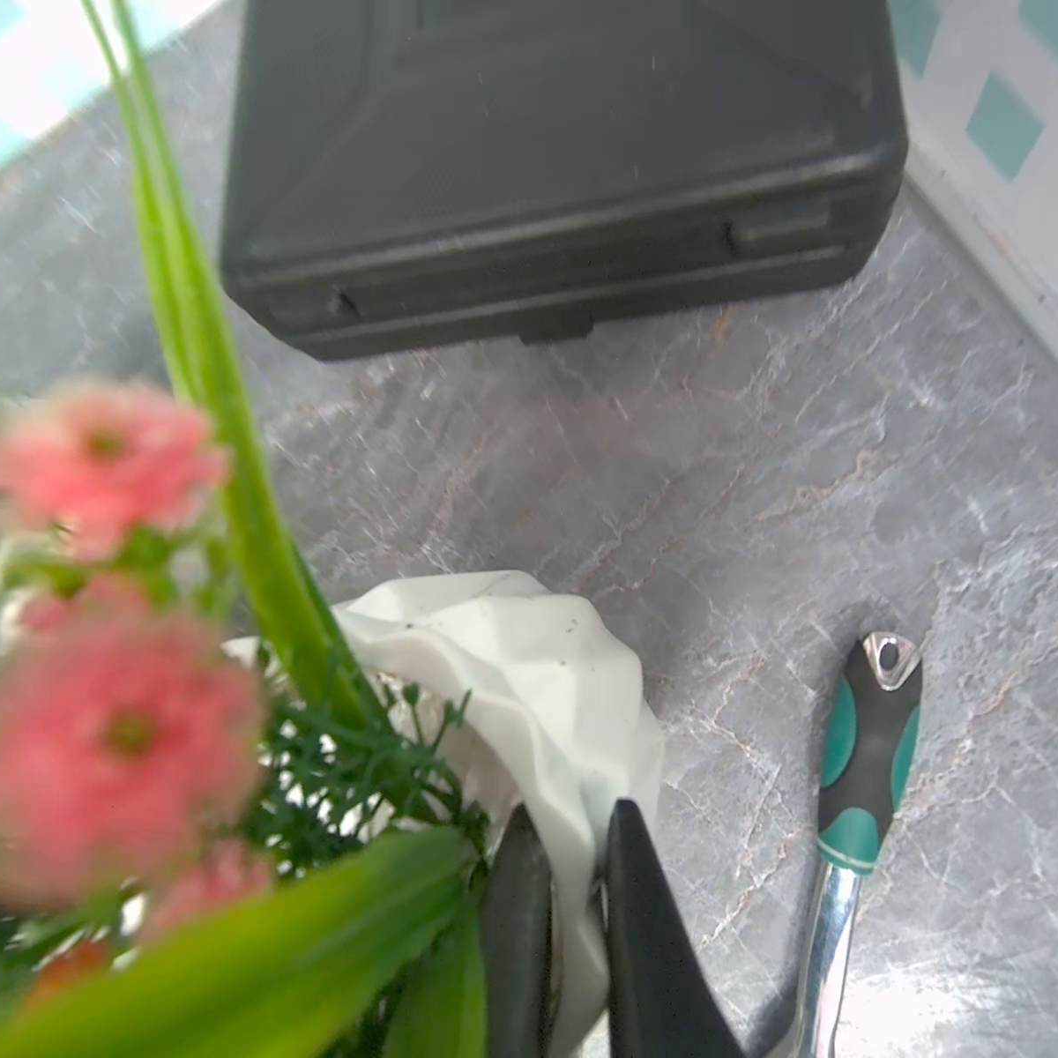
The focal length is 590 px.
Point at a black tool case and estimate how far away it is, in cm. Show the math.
Location: (556, 165)
Opposite edges: (227, 180), (901, 180)
Size in pixels = 901 - 227 = 674 px
Physical size ~ 22.4 cm
Distance from the camera = focal length * physical size / size in pixels = 590 * 22.4 / 674 = 19.6 cm
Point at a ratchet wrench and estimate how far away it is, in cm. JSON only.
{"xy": [861, 759], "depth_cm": 17.3}
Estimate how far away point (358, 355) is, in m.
0.25
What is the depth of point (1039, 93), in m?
0.21
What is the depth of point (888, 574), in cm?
19.8
